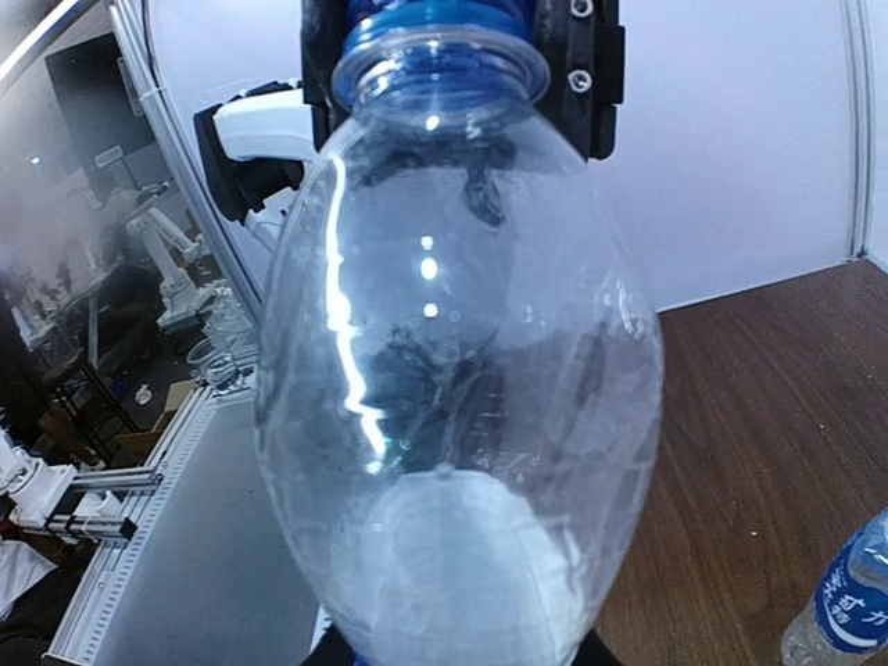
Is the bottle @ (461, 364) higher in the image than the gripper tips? Yes.
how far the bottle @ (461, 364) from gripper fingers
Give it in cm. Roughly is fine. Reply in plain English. Measured from the fingertips, the bottle @ (461, 364) is 6 centimetres away.
